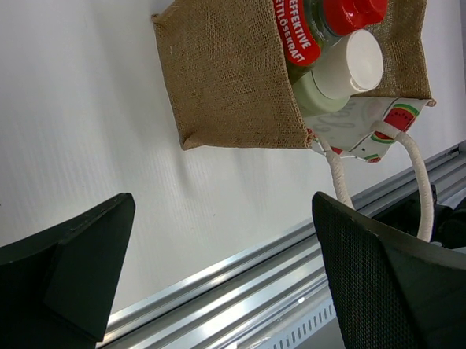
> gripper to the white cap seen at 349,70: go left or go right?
right
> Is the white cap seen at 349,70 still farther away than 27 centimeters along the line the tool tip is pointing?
nope
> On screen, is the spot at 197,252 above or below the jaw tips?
below
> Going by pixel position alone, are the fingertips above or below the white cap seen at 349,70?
below
